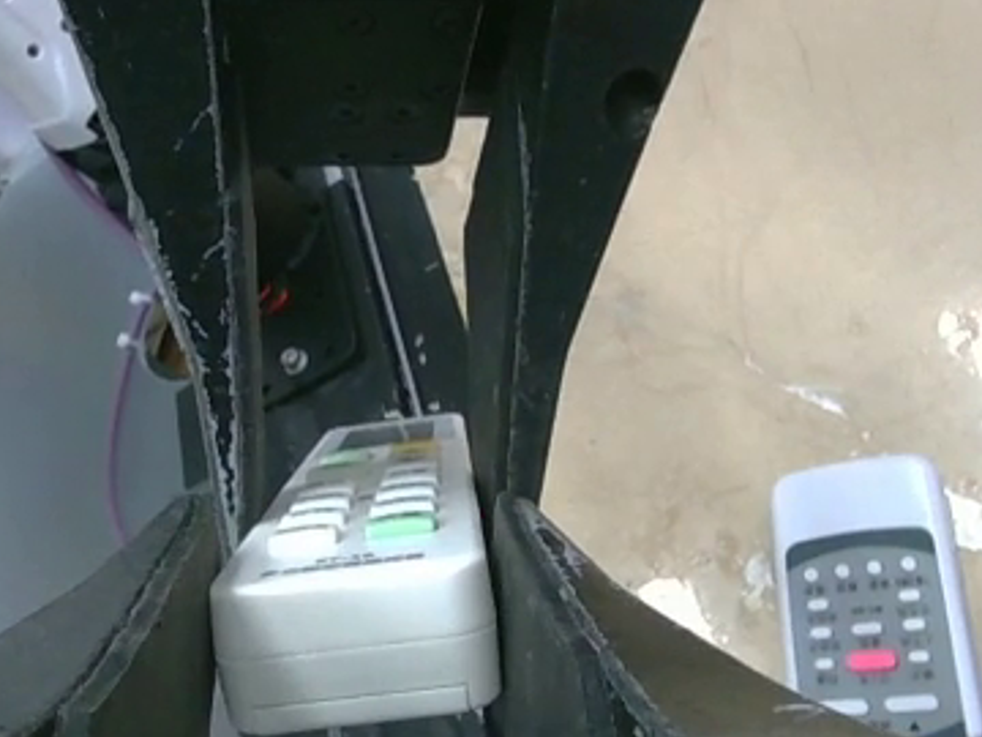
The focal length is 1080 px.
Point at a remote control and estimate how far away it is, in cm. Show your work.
Position in the image: (868, 563)
Edge pixels: (781, 618), (965, 595)
Span in the image = sqrt((965 - 781)**2 + (618 - 595)**2) = 185 px
Physical span ~ 5.3 cm
Depth = focal length * physical span / span in the image = 1080 * 5.3 / 185 = 30.9 cm
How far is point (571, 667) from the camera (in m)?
0.09
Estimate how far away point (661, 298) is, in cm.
44.7
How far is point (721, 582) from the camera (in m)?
0.38
